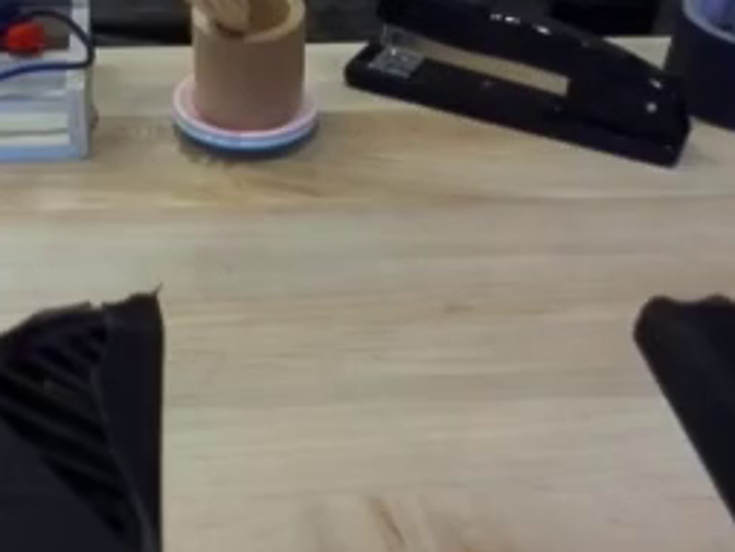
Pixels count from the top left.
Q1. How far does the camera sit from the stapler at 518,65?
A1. ~58.7 centimetres.

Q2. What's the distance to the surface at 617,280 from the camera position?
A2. ~50.0 centimetres.

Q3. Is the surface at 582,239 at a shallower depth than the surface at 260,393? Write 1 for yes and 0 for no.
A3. 0

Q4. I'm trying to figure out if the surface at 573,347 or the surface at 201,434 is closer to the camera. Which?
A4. The surface at 201,434.

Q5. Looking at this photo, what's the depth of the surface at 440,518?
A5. ~38.0 centimetres.

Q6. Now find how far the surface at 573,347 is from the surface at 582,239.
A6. ~7.9 centimetres.

